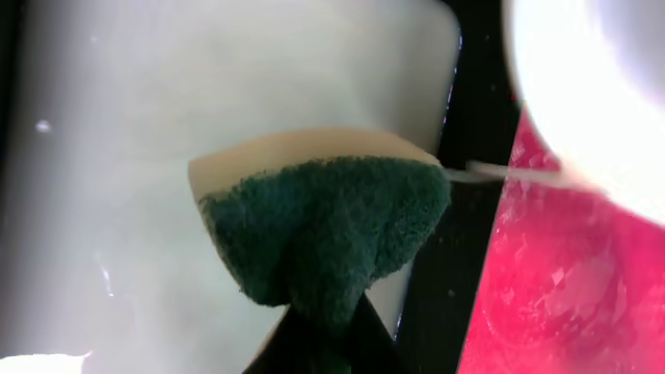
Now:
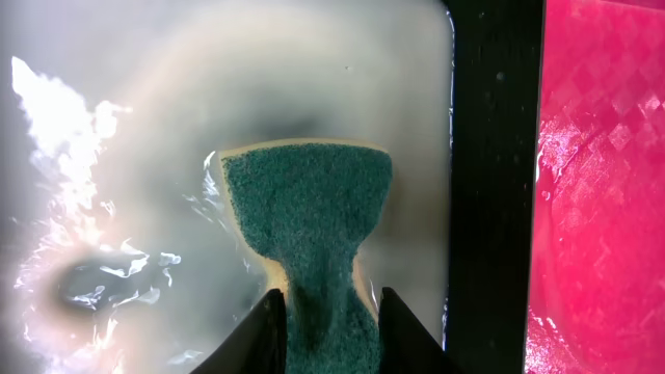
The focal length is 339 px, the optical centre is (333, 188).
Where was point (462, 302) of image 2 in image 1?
[428, 262]
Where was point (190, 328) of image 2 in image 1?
[203, 248]
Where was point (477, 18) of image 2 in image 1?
[483, 39]
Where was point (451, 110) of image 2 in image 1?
[446, 107]
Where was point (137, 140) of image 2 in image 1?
[193, 64]
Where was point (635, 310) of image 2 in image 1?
[533, 293]
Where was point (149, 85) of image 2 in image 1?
[214, 17]
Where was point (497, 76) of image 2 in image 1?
[490, 87]
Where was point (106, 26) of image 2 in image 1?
out of view
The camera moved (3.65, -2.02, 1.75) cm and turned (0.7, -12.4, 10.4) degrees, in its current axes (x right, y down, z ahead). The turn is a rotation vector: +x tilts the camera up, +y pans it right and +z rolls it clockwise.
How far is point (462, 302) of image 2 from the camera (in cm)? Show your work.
Same point in image 1: (428, 262)
Lens distortion: small
Without the rotation = (428, 262) rotated by (-0.7, 12.4, -10.4) degrees = (528, 246)
Parallax in x = 528 - 462 = 66 px
Pixels from centre = 528 - 333 = 195 px
Depth = (focal length × move right - pixels from centre × move ahead) / parallax = (339 × 3.65 - 195 × 1.75) / 66 = (1237.35 - 341.25) / 66 = 896.1 / 66 = 13.6 cm
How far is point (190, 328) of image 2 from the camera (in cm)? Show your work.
Same point in image 1: (203, 248)
Lens distortion: small
Without the rotation = (203, 248) rotated by (-0.7, 12.4, -10.4) degrees = (294, 264)
Parallax in x = 294 - 190 = 104 px
Pixels from centre = 294 - 333 = -39 px
Depth = (focal length × move right - pixels from centre × move ahead) / parallax = (339 × 3.65 - (-39) × 1.75) / 104 = (1237.35 - (-68.25)) / 104 = 1305.6 / 104 = 12.6 cm
